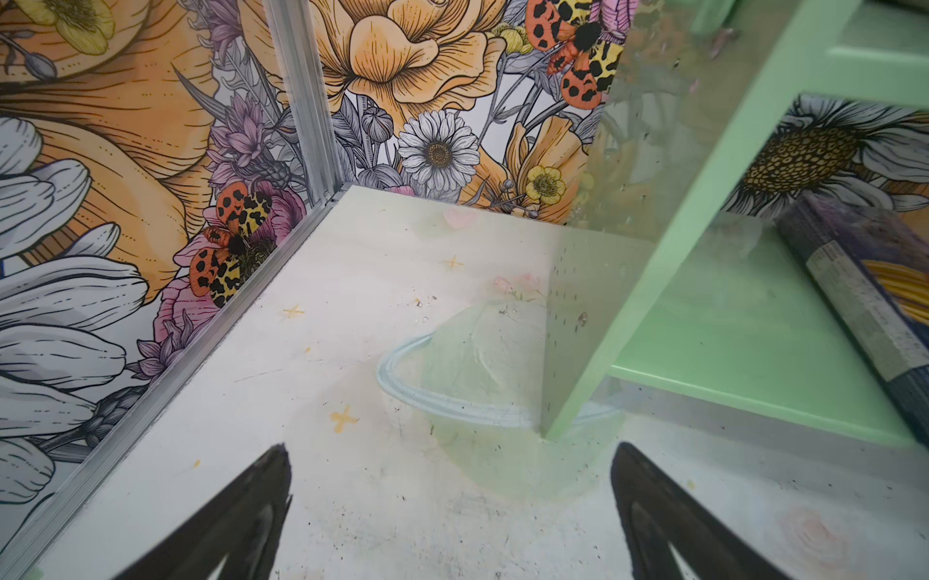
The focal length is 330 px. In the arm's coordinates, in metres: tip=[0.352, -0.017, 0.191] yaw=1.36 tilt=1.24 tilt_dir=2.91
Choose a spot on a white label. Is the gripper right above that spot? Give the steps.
White label: at (837, 284)
Going straight down, the gripper lands at: (444, 551)
Gap right in the image ≈ 0.266 m
Gap up in the image ≈ 0.121 m
Image right, in the arm's axes = (cos(yaw), sin(yaw)) = (cos(1.36), sin(1.36)) = (0.209, 0.978)
Image up, in the arm's axes = (-sin(yaw), cos(yaw)) = (-0.978, 0.209)
Move = gap right × image right + gap up × image up = 0.266 × (0.209, 0.978) + 0.121 × (-0.978, 0.209) = (-0.063, 0.285) m
Goal = tip + move = (0.352, -0.017) + (-0.063, 0.285) = (0.289, 0.268) m
Length of the move = √((-0.063)² + 0.285²) = 0.292 m
Lined up (within 0.02 m)? 0.292 ≥ 0.02, so no
